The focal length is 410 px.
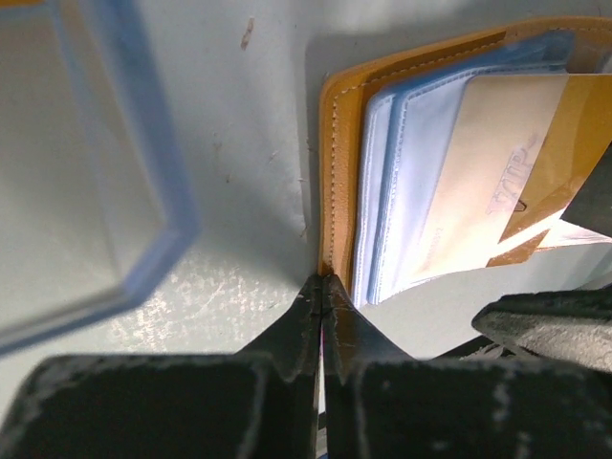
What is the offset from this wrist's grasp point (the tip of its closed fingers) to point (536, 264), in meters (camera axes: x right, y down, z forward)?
(0.139, 0.003, 0.102)

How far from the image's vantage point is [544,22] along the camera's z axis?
0.111m

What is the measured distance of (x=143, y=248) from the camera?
10.6cm

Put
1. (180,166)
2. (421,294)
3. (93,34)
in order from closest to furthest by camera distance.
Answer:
(93,34) < (180,166) < (421,294)

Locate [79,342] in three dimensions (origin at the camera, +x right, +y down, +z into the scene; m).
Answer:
(-0.063, 0.032, 0.117)

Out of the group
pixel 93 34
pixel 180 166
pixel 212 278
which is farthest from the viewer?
pixel 212 278

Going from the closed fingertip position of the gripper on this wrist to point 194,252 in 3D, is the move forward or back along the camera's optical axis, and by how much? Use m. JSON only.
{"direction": "back", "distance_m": 0.035}

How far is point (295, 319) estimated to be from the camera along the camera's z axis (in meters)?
0.098

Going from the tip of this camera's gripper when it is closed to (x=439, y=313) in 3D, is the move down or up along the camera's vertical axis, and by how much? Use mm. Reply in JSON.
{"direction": "down", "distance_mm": 28}

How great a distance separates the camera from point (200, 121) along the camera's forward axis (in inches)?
3.54

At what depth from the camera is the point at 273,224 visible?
12.1 centimetres

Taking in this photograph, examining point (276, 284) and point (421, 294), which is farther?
point (421, 294)

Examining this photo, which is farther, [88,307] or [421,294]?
[421,294]

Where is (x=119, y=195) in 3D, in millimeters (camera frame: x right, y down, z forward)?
(-41, -8, 93)

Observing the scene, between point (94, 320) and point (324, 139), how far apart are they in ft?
0.260

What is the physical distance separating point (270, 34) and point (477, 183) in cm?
8.2

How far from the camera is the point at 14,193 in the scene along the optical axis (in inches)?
3.25

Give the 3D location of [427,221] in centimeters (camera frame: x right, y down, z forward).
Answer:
(4.1, -0.3, 13.7)

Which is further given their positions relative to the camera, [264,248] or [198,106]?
[264,248]

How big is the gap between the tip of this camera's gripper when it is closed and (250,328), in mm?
31

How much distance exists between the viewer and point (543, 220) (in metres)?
0.149

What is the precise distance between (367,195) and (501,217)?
5.8 cm

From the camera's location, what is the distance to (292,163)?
0.356 ft

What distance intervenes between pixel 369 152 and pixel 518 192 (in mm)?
62

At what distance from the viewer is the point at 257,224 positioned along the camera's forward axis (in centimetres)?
11.8

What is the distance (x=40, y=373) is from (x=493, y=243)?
6.03 inches
